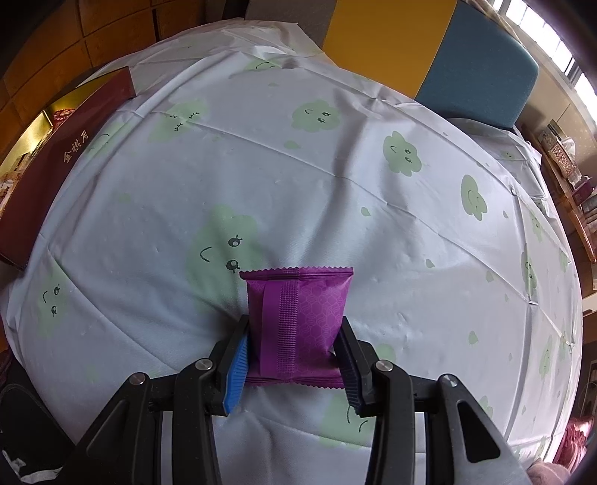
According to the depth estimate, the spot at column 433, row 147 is 204mm from the camera.
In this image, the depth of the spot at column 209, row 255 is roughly 129mm.
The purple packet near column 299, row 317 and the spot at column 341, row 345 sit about 22mm from each other.
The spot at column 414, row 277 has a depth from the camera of 142mm.
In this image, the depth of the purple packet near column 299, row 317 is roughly 95mm.
